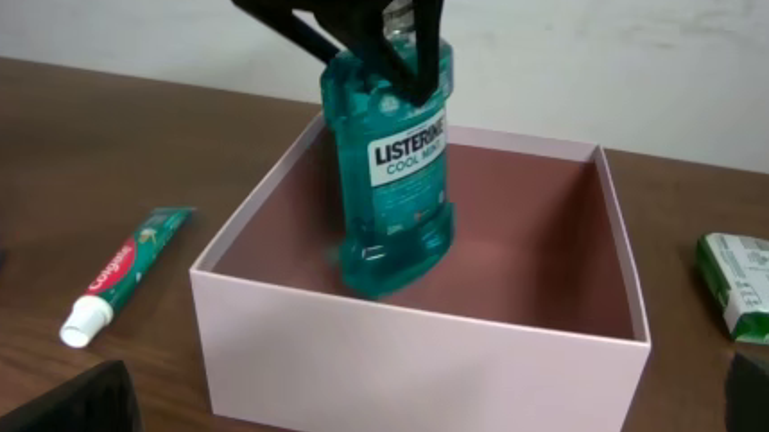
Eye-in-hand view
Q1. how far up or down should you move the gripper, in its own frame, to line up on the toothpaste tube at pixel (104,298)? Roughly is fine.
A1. 13 cm down

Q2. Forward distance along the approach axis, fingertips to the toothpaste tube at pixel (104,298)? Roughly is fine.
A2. 20 cm

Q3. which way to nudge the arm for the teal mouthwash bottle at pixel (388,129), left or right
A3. left

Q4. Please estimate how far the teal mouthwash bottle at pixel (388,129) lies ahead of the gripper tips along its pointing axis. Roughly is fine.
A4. 19 cm

